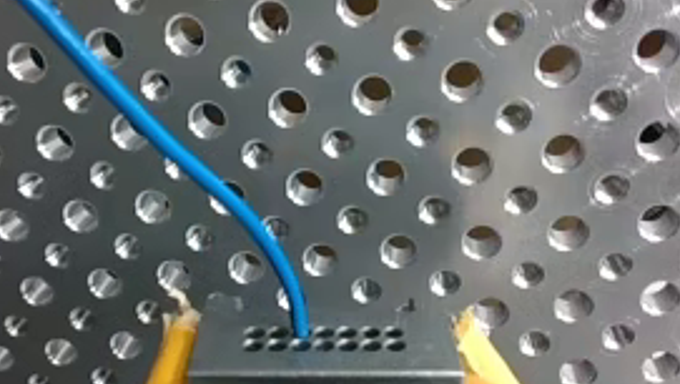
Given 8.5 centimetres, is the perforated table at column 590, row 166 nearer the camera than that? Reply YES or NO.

NO

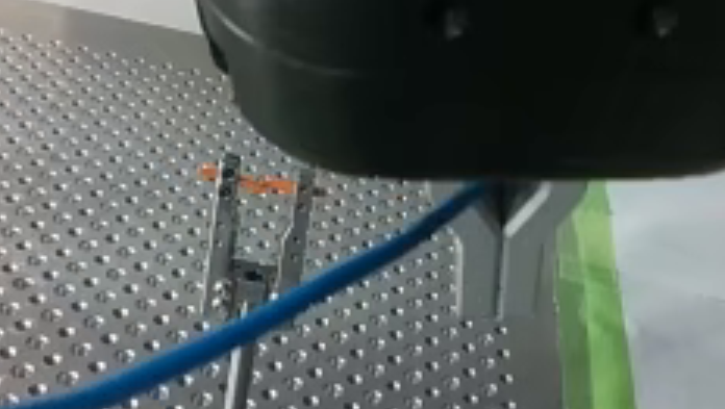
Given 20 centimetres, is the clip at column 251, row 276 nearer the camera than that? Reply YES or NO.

NO

